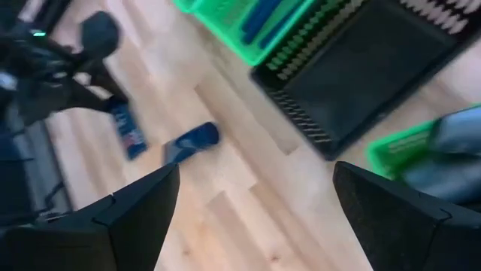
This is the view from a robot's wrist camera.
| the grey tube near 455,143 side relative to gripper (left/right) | right |
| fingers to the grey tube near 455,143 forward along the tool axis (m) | 0.031 |
